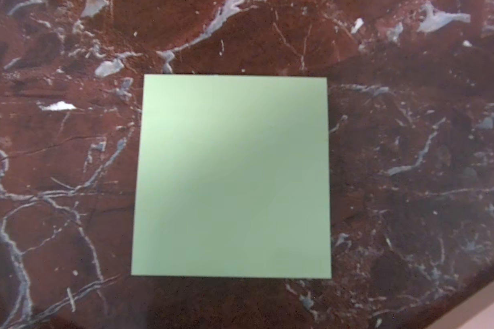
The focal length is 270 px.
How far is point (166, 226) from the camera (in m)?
0.114
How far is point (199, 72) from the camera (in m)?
0.126
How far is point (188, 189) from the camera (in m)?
0.117
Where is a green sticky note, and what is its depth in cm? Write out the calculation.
Position in the image: (232, 203)
Edges: (231, 277), (234, 76)
Size in the image = √((234 - 231)² + (277 - 76)²) = 201 px
Real size ≈ 8.0 cm
Distance from the camera = focal length × real size / size in the image = 270 × 8.0 / 201 = 10.7 cm
